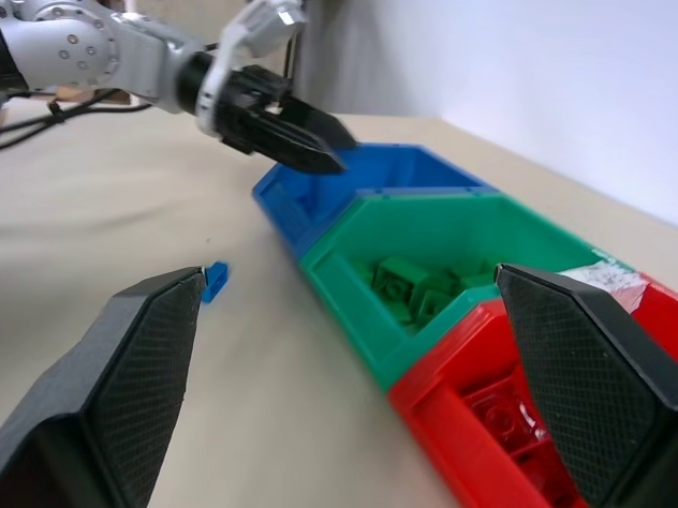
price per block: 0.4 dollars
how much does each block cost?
each block costs 0.4 dollars.
What's the camera depth reading for the green blocks at (416,288)? In m, please.
Around 0.291 meters.
By what amount is the point at (475,187) deeper than the point at (325,236)? In m, please.
Around 0.056 meters.
If you measured from the camera, would the point at (309,196) or the point at (31,75) be closer?
The point at (31,75).
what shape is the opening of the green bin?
it's an angular shape with straight sides and cut-off corners.
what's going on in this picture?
a robot arm reaches over a table with blue, green and red bins in a row, some holding blocks, while a small blue piece lies on the table and two dark gripper fingers show in the foreground.
